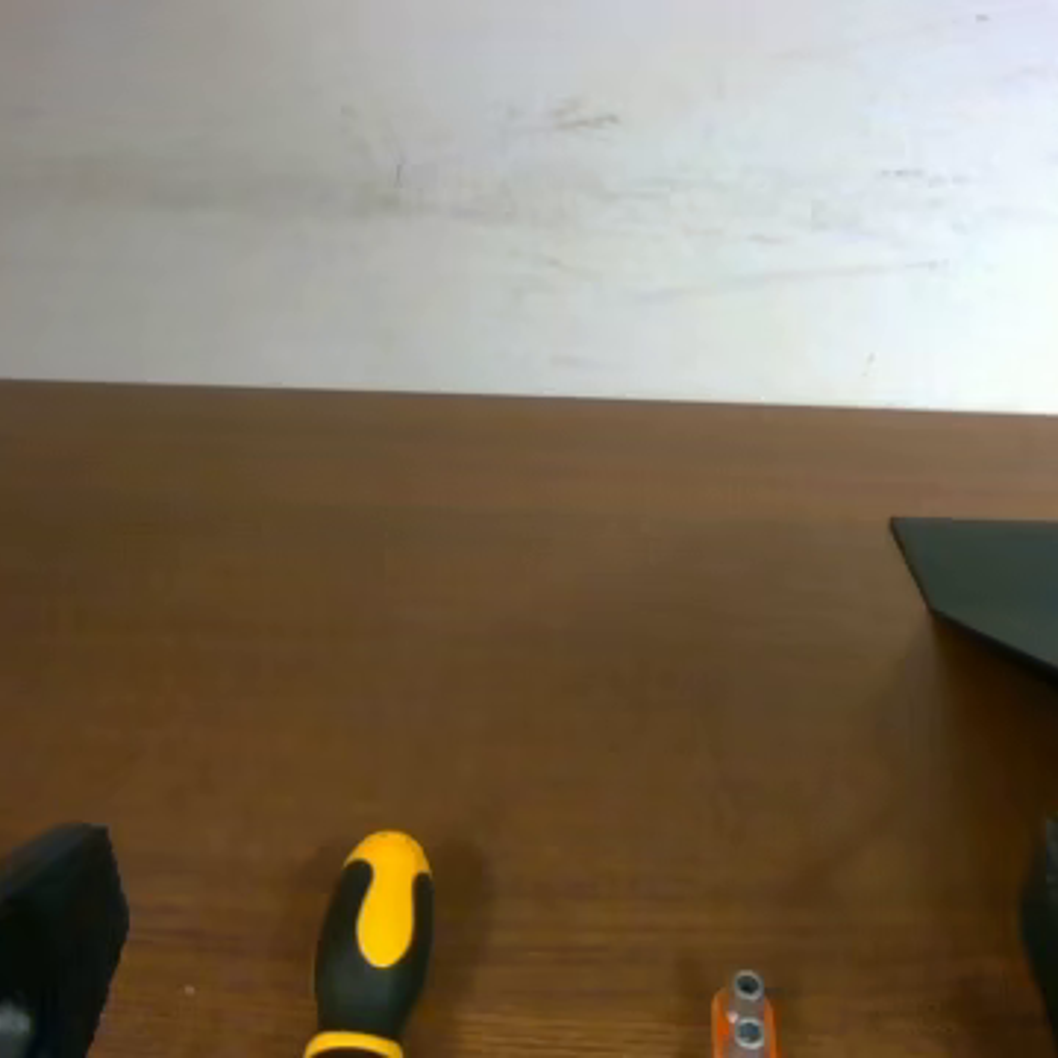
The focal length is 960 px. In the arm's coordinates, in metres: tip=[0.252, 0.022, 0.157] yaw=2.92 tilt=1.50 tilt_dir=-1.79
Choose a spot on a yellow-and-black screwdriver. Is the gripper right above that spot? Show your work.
Yellow-and-black screwdriver: pixel (377, 927)
Going straight down, the gripper lands: below the picture
Gap right in the picture ≈ -0.049 m
Gap up in the picture ≈ 0.096 m
Picture right, in the arm's axes = (cos(yaw), sin(yaw)) = (cos(2.92), sin(2.92)) = (-0.976, 0.220)
Picture up, in the arm's axes = (-sin(yaw), cos(yaw)) = (-0.220, -0.976)
Move = gap right × picture right + gap up × picture up = -0.049 × (-0.976, 0.220) + 0.096 × (-0.220, -0.976) = (0.027, -0.104) m
Goal = tip + move = (0.252, 0.022) + (0.027, -0.104) = (0.279, -0.082) m
Distance to move = √(0.027² + (-0.104)²) = 0.107 m
Lined up (within 0.02 m)? 0.107 ≥ 0.02, so no
